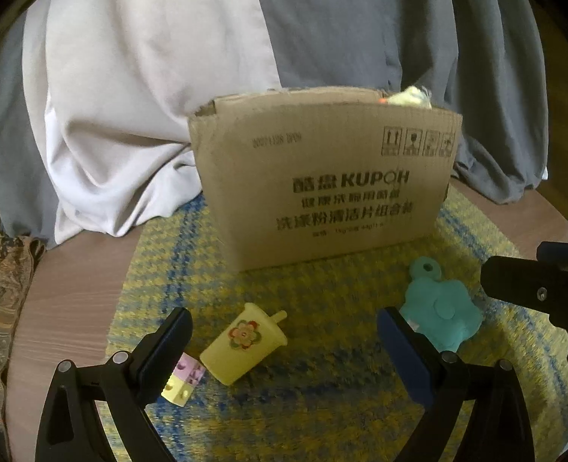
more remote of pixel x=399, y=96 and the yellow-and-blue mat at x=325, y=421 ... pixel x=399, y=96
more remote of pixel x=399, y=298 and pixel x=211, y=253 ... pixel x=211, y=253
more remote of pixel x=324, y=45 and pixel x=427, y=193 ... pixel x=324, y=45
